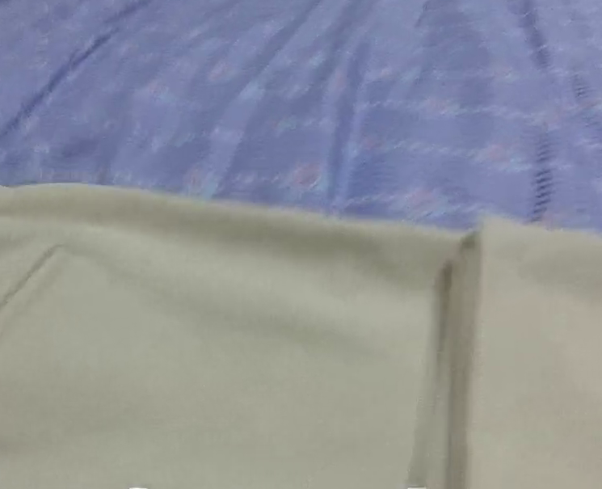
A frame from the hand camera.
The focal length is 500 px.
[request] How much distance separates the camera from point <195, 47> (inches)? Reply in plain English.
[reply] Along the camera's viewing axis, point <195, 47> is 19.8 in out.
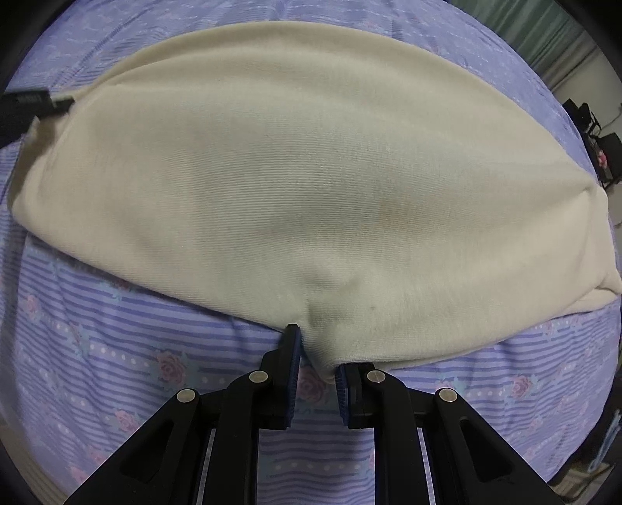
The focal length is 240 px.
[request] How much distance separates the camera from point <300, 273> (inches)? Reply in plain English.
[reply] Along the camera's viewing axis, point <300, 273> is 4.2 in out.
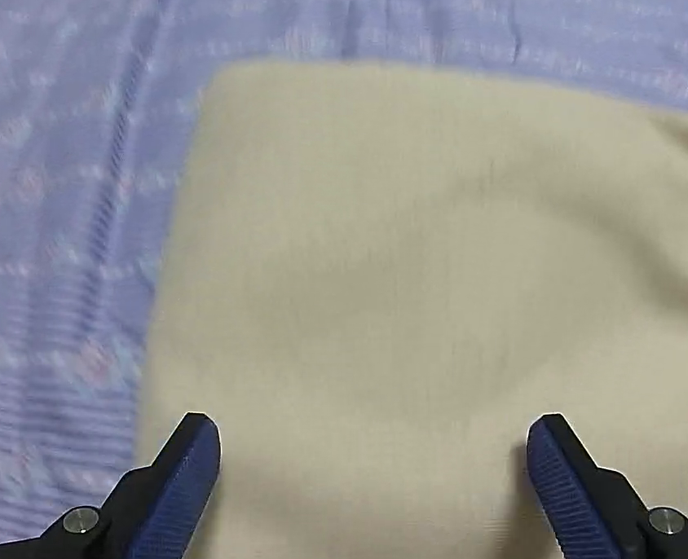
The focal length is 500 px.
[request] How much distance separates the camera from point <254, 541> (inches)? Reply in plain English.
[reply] Along the camera's viewing axis, point <254, 541> is 4.5 in out.
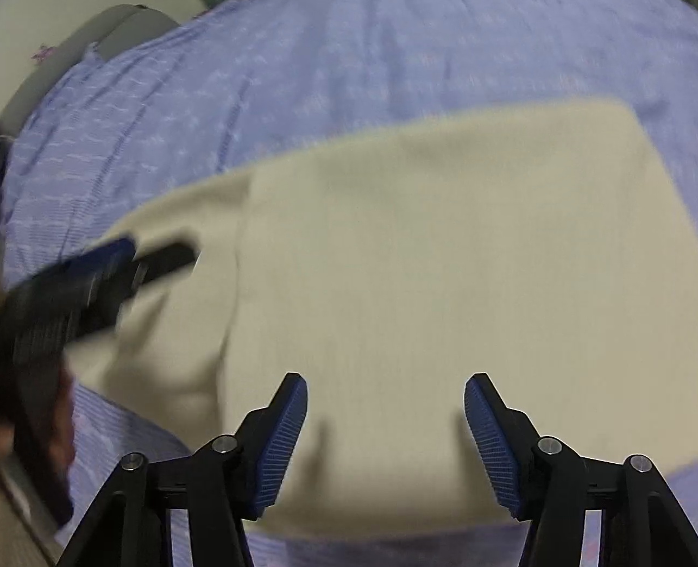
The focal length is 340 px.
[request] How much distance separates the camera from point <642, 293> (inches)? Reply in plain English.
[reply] Along the camera's viewing axis, point <642, 293> is 5.4 in out.
